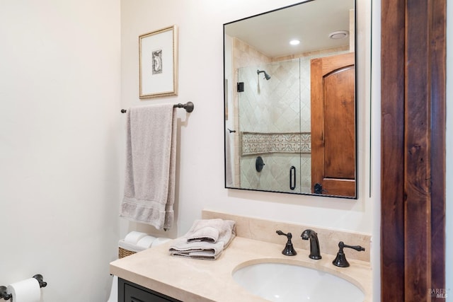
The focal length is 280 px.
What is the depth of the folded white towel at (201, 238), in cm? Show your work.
Edges: (174, 240), (231, 240)
Physical span ~ 24.7 cm
Span in pixels = 231 - 174 = 57 px
Distance = focal length * physical span / span in pixels = 280 * 24.7 / 57 = 121.3 cm
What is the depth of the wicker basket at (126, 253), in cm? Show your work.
Edges: (118, 247), (135, 253)
Physical span ~ 10.7 cm
Span in pixels = sqrt((135 - 118)**2 + (253 - 247)**2) = 18 px
Distance = focal length * physical span / span in pixels = 280 * 10.7 / 18 = 166.4 cm
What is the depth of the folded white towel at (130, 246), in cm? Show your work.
Edges: (119, 240), (145, 249)
Physical span ~ 16.0 cm
Span in pixels = sqrt((145 - 119)**2 + (249 - 240)**2) = 28 px
Distance = focal length * physical span / span in pixels = 280 * 16.0 / 28 = 160.0 cm
